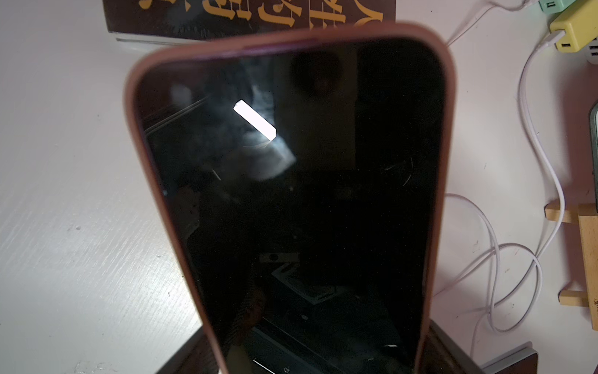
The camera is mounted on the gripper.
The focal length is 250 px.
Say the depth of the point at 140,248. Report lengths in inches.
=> Around 7.6 inches.
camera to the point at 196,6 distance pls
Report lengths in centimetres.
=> Around 17.2 centimetres.
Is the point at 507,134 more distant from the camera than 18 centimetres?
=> Yep.
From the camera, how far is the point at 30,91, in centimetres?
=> Around 16.7 centimetres.
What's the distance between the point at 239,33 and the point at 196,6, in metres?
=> Around 0.029 metres.
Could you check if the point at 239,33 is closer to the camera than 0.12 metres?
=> Nope.
